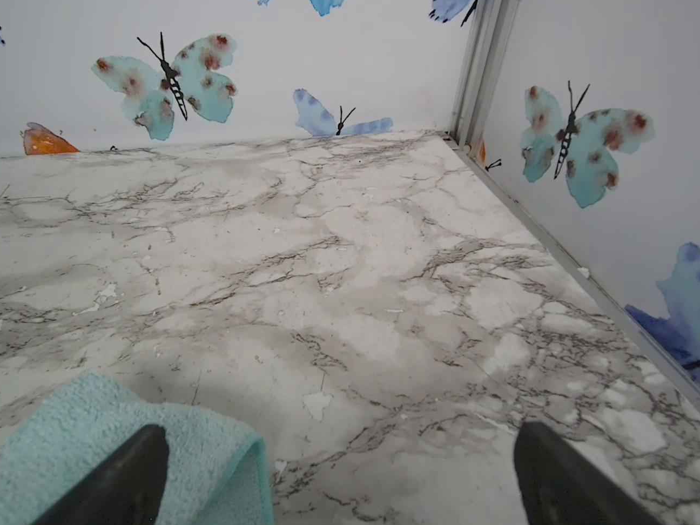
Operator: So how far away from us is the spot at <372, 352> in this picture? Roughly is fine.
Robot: ~23 cm
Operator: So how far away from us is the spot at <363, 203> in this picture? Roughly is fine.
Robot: ~35 cm
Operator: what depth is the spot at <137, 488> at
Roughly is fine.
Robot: ~8 cm
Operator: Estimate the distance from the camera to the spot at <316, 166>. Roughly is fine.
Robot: ~39 cm
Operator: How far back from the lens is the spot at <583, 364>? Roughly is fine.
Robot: ~24 cm
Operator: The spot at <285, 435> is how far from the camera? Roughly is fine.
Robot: ~19 cm
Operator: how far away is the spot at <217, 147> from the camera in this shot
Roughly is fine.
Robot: ~41 cm
